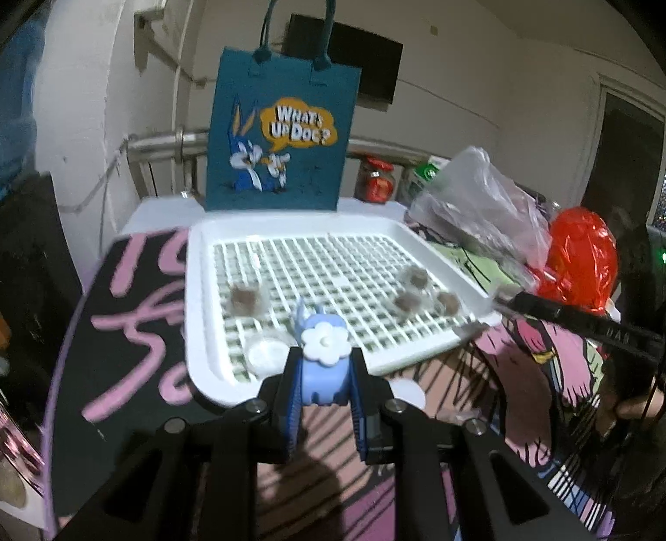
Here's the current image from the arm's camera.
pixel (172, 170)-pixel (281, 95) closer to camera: pixel (281, 95)
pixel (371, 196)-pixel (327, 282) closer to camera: pixel (327, 282)
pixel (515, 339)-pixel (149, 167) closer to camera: pixel (515, 339)
